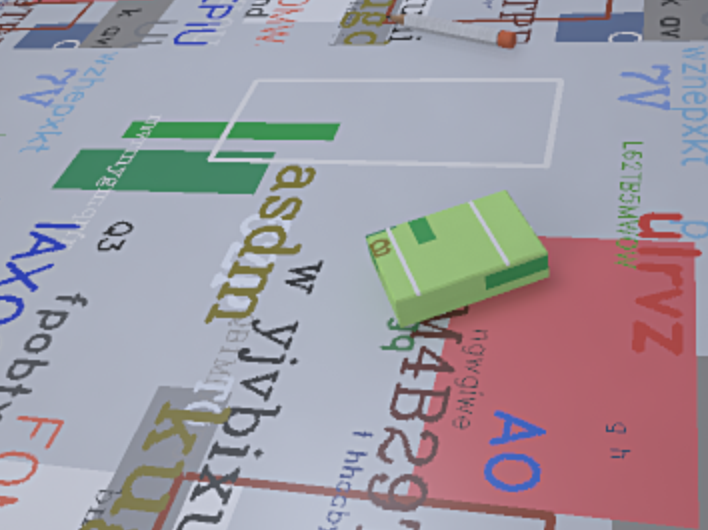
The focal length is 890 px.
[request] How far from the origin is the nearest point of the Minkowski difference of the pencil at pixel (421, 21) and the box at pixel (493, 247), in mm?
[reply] 136 millimetres
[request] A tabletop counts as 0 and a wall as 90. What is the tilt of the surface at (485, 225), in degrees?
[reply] 0°
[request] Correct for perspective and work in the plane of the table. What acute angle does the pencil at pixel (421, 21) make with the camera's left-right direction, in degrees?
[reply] 35°
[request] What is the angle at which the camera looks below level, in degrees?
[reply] 43°
